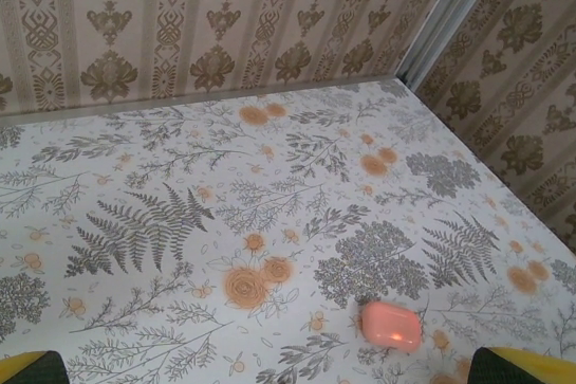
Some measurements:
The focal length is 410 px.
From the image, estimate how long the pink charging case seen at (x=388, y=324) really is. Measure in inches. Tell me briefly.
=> Roughly 2.3 inches.
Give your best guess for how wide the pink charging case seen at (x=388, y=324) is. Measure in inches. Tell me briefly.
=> Approximately 1.6 inches.
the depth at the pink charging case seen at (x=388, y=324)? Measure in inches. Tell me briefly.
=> 15.7 inches or so.
